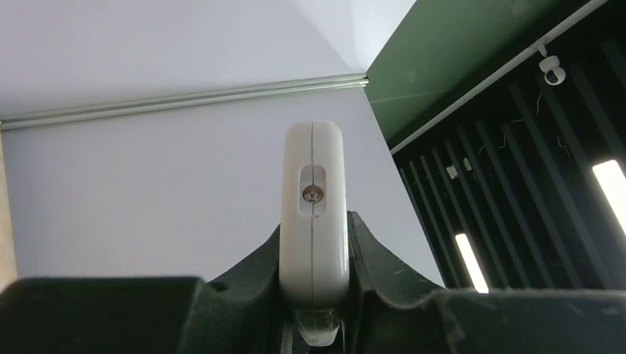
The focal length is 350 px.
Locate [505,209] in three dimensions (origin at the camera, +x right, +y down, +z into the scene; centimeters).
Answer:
(116.4, 19.5, 208.7)

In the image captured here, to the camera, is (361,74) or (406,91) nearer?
(361,74)

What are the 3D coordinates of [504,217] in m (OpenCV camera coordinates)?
(1.145, 0.241, 2.063)

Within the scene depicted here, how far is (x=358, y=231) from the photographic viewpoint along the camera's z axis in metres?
0.128

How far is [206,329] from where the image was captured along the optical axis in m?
0.044

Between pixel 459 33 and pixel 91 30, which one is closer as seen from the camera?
pixel 91 30

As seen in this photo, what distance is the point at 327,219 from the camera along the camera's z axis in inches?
3.51

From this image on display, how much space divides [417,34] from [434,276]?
1148 millimetres

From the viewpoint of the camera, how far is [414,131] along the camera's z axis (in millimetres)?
2478

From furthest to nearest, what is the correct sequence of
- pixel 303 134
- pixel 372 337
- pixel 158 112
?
pixel 158 112 → pixel 303 134 → pixel 372 337

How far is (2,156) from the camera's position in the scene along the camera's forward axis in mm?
724

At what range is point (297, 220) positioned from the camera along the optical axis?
0.293 feet

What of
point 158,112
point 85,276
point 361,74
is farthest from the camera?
point 361,74

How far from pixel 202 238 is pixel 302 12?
0.570 m

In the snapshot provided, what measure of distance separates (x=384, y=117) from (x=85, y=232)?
1885mm

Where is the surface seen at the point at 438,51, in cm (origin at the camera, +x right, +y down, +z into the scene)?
(65.2, -64.9, 179.5)

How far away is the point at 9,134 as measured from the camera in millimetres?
804

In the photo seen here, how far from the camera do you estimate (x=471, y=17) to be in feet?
5.228

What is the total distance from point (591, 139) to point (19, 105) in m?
2.118

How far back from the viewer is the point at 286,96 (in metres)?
1.047

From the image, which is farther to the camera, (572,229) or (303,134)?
(572,229)

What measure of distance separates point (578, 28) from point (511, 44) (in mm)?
333

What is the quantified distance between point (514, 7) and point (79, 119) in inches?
70.66
